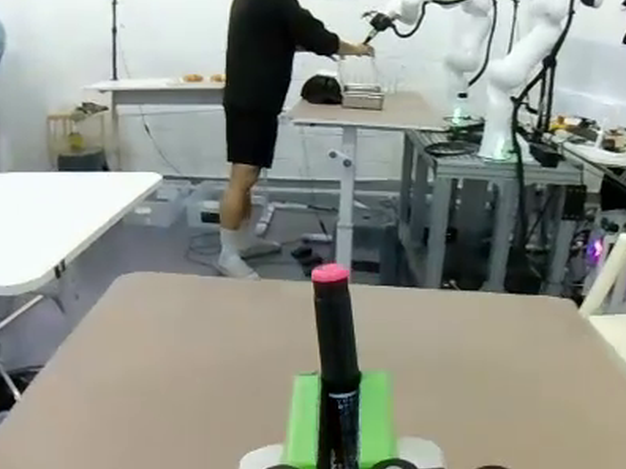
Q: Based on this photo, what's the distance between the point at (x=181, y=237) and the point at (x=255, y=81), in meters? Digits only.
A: 1.5
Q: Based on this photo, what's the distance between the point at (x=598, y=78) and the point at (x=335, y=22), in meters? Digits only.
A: 1.9
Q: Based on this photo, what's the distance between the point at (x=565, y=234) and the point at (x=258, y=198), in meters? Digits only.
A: 2.3
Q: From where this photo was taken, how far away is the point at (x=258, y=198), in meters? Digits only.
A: 4.1
